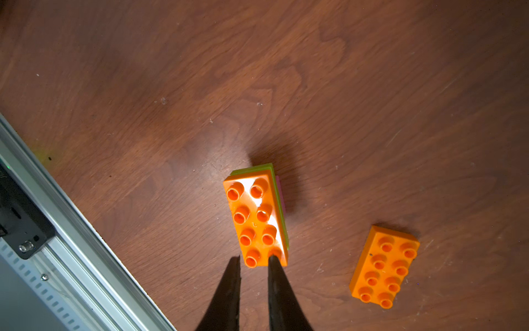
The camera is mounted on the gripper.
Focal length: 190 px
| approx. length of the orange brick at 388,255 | 63 millimetres |
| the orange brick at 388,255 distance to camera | 149 millimetres |
